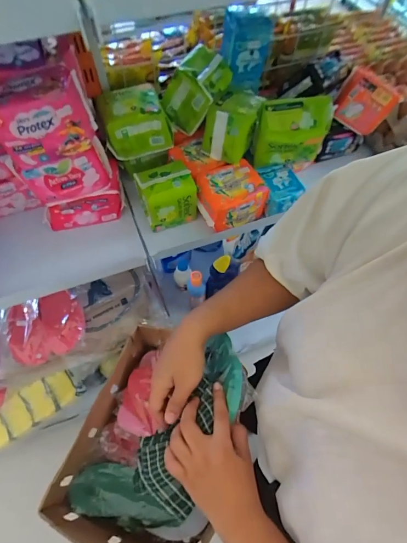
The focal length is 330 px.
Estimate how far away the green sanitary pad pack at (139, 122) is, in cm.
61.8
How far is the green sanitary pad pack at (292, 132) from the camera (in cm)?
61.7
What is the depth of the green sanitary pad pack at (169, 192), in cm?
61.0
